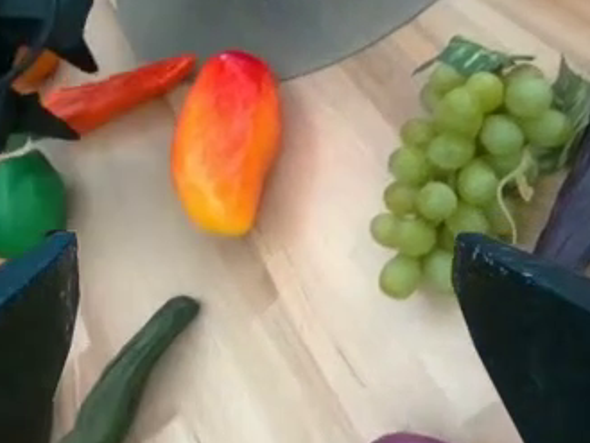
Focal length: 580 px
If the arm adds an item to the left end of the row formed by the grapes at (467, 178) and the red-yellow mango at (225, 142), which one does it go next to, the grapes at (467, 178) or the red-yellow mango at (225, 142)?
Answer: The red-yellow mango
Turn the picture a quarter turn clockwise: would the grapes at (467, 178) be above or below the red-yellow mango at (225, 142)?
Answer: Below
